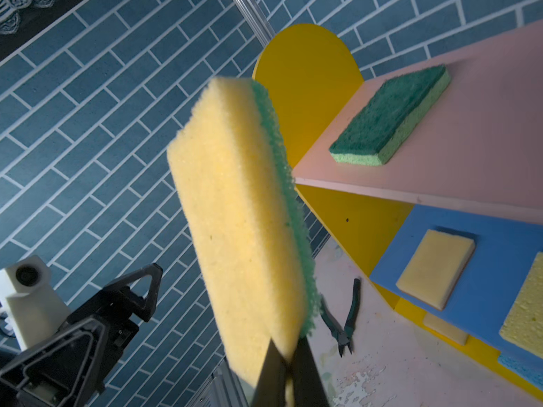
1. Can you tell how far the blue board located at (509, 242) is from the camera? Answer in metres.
About 0.356m.
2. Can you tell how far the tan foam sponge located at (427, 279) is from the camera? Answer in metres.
About 0.375m.
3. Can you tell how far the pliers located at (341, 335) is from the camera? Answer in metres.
About 0.567m.
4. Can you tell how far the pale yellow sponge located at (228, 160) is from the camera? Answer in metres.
About 0.073m.
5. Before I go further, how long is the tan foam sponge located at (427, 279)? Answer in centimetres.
About 11.8cm.
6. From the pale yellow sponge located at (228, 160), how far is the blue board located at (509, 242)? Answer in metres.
About 0.459m.
